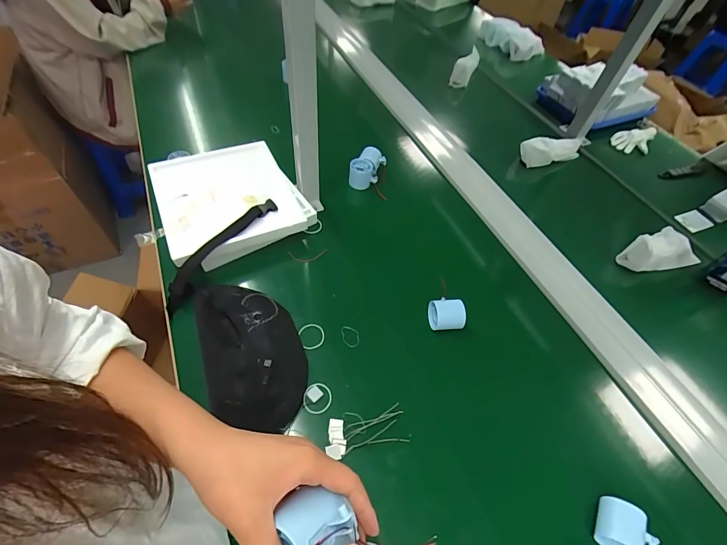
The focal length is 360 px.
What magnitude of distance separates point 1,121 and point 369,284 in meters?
1.202

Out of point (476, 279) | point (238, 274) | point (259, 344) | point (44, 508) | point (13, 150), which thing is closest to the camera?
point (44, 508)

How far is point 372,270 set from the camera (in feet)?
4.631

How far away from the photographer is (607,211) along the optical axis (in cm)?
121.5

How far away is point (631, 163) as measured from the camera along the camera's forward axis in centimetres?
114.3

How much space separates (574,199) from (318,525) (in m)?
1.334

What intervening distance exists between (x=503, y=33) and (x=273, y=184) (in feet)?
5.338

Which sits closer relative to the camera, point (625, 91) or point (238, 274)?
point (238, 274)

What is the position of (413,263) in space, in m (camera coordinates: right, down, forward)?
(0.198, -0.035, 1.452)

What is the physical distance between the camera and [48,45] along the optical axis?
1067mm

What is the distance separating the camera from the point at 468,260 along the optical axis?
149.1cm

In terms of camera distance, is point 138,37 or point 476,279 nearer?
point 138,37

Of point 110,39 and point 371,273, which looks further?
point 371,273

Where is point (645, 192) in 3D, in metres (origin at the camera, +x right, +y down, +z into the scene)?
(0.834, -0.235, 1.066)

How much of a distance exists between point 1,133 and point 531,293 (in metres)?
1.878

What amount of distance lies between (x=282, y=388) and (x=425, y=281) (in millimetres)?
1015

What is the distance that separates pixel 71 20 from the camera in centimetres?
97.0

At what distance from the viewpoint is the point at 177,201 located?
730 mm

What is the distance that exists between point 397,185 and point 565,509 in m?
1.011

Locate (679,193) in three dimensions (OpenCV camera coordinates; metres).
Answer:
(0.899, -0.225, 1.027)

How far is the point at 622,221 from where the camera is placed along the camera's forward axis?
1.205 m

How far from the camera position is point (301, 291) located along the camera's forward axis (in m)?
0.790

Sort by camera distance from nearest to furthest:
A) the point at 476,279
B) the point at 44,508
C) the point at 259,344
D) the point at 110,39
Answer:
the point at 44,508 < the point at 259,344 < the point at 110,39 < the point at 476,279
